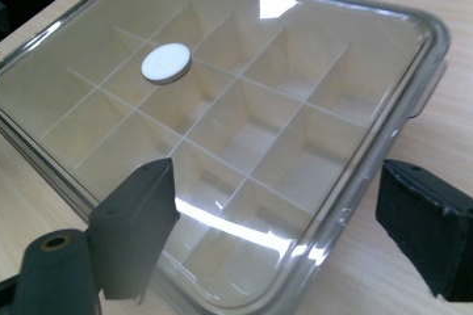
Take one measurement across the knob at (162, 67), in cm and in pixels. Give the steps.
Physical span ≈ 3.4 cm
Opposite edges: (150, 81), (184, 46)
Span in the image = sqrt((184 - 150)^2 + (81 - 46)^2) = 49 px
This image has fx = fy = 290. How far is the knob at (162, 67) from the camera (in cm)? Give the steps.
Depth = focal length * physical span / span in the image = 290 * 3.4 / 49 = 20.1 cm
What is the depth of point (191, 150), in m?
0.206
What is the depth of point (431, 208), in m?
0.070
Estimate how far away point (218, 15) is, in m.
0.271
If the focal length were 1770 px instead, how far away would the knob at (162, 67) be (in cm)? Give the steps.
Depth = focal length * physical span / span in the image = 1770 * 3.4 / 49 = 122.8 cm
